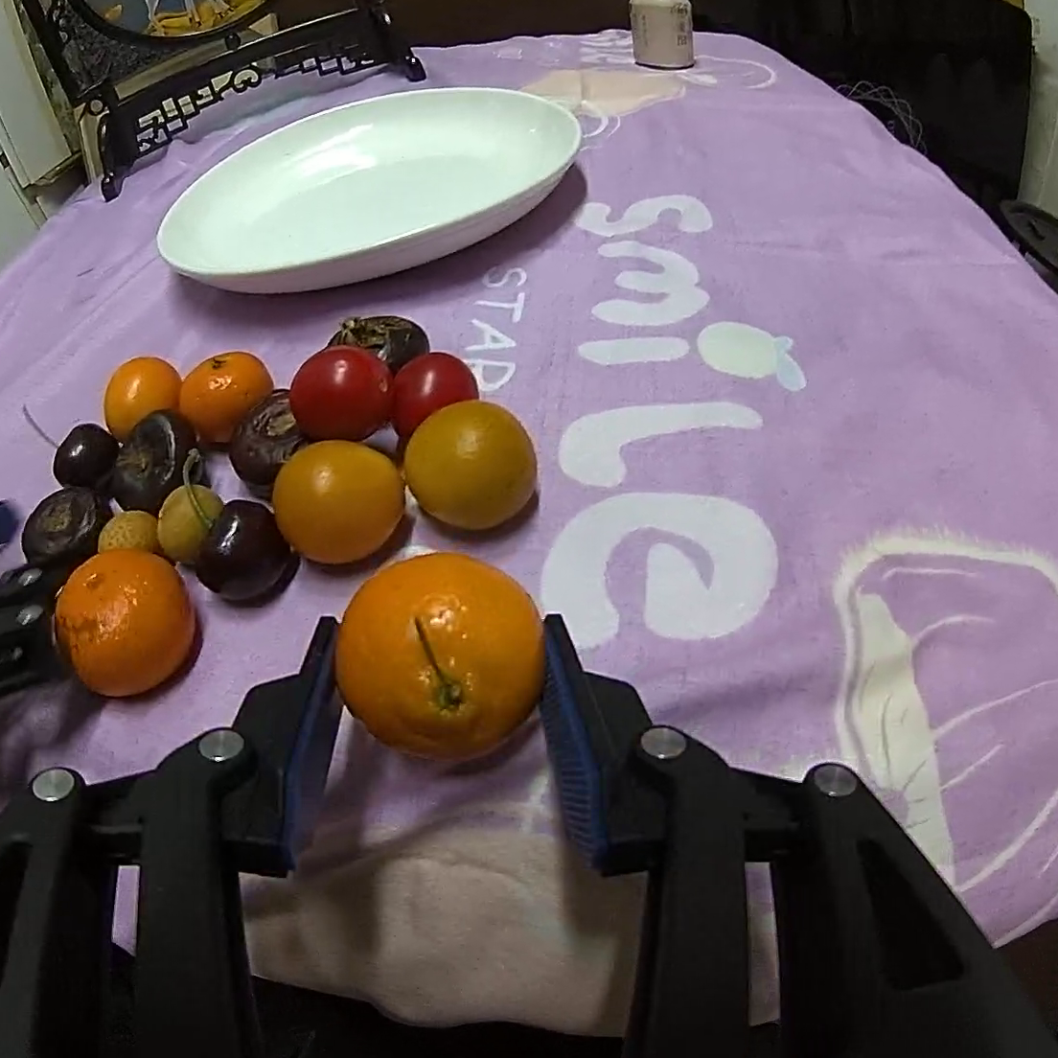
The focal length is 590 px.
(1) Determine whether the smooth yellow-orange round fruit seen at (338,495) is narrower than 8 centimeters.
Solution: Yes.
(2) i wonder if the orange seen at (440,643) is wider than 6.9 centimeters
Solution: No.
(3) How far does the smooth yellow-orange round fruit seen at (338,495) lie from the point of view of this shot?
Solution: 15.7 centimeters.
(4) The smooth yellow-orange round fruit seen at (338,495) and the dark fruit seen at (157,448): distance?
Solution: 8.2 centimeters.
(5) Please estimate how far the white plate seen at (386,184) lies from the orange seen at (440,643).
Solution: 31.9 centimeters.
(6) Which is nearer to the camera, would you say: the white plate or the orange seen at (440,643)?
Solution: The orange.
